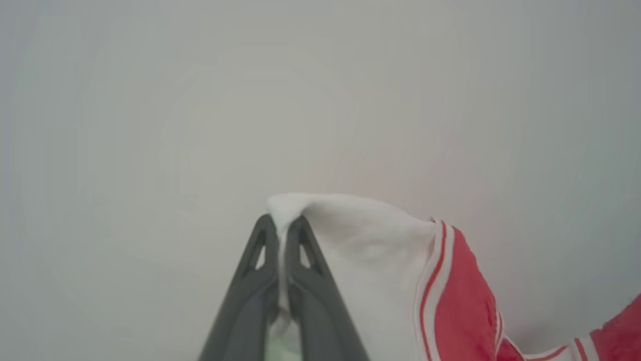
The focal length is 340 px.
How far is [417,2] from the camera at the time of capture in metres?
0.25

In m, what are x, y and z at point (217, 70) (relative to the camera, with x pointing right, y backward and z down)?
(-0.066, -0.209, -0.070)

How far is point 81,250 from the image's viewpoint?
7.90 inches

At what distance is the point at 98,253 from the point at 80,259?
0.039ft

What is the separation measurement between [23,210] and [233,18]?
0.17 metres

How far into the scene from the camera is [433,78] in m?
0.26

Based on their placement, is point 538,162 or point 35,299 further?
point 538,162

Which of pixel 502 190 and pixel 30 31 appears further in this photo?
pixel 502 190

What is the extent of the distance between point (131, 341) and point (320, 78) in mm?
222

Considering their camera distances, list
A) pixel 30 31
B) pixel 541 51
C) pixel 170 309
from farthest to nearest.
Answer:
pixel 541 51 → pixel 170 309 → pixel 30 31

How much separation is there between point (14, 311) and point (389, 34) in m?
0.31

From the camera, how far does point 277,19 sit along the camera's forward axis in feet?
0.71

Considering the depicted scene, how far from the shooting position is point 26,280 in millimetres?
192

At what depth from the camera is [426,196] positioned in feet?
0.80

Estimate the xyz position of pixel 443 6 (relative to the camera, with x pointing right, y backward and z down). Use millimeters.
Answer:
(90, -252, -127)

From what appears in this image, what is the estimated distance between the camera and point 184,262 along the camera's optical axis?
221 mm

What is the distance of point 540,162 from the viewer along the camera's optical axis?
11.85 inches

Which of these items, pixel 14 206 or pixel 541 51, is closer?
pixel 14 206

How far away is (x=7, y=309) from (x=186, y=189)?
13.4cm

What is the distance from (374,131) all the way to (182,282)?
171mm

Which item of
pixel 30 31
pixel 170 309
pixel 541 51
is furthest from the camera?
pixel 541 51

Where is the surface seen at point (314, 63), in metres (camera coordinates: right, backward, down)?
(-0.004, -0.229, -0.080)

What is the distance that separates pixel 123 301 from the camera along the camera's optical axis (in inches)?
8.46
